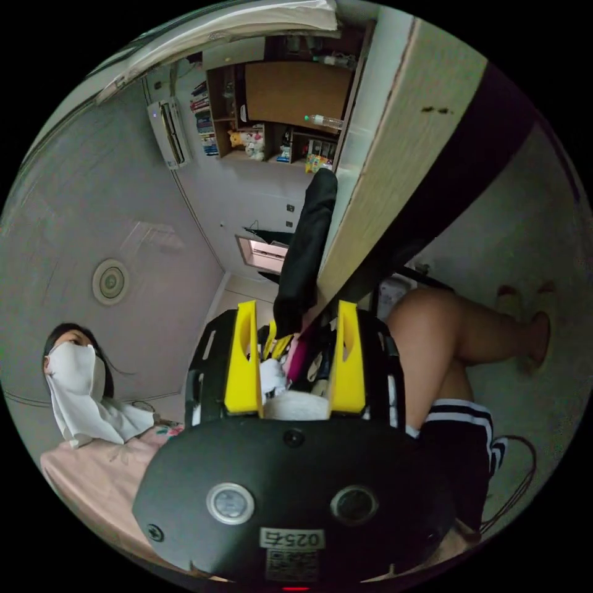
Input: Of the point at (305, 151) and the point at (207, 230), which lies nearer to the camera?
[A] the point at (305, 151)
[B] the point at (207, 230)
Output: A
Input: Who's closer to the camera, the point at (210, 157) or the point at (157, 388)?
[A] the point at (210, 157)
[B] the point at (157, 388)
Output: A
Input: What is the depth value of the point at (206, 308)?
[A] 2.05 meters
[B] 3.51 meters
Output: B
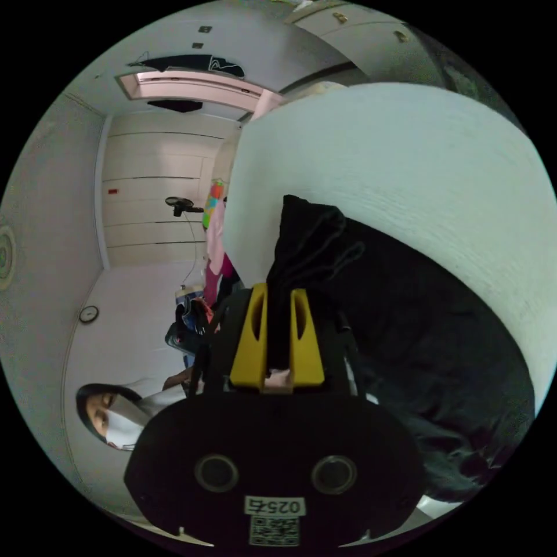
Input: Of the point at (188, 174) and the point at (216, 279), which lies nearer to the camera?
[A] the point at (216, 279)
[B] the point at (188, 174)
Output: A
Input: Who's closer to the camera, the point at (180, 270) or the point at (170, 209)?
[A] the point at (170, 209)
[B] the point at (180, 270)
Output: A
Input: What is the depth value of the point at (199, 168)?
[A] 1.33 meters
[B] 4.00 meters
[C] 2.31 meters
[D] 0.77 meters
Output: C
